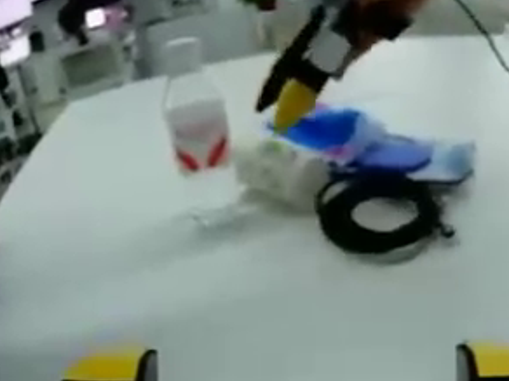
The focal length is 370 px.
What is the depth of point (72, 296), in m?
0.279
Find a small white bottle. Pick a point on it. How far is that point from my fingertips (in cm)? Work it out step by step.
Where the fingertips would meet: at (290, 336), depth: about 12.4 cm
Small white bottle: at (196, 117), depth: about 29.6 cm
Forward = object depth - fingertip depth = 29.6 - 12.4 = 17.2 cm
Right of the fingertips: about -8.2 cm
Down from the fingertips: about -11.4 cm
Straight-line distance = sqrt(forward^2 + right^2 + down^2) = sqrt(17.2^2 + (-8.2)^2 + (-11.4)^2) = 22.2 cm
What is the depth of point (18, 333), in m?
0.239
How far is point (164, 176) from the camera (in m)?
0.463
